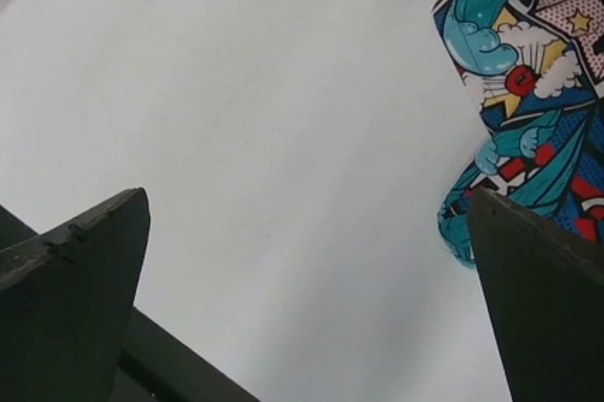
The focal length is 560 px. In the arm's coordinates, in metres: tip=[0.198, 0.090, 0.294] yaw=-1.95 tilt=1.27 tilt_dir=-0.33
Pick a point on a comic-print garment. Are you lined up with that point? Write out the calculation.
Comic-print garment: pixel (600, 38)
Where the gripper would land, going straight down: (379, 298)
Offset right in the image: about 0.179 m
Offset up in the image: about 0.183 m
Image right, in the arm's axes = (cos(yaw), sin(yaw)) = (cos(-1.95), sin(-1.95)) = (-0.370, -0.929)
Image up, in the arm's axes = (-sin(yaw), cos(yaw)) = (0.929, -0.370)
Move = offset right * image right + offset up * image up = 0.179 * (-0.370, -0.929) + 0.183 * (0.929, -0.370) = (0.104, -0.234) m
Goal = tip + move = (0.198, 0.090) + (0.104, -0.234) = (0.302, -0.144) m
Distance to move = sqrt(0.104^2 + (-0.234)^2) = 0.256 m
Lined up (within 0.02 m)? 0.256 >= 0.02, so no
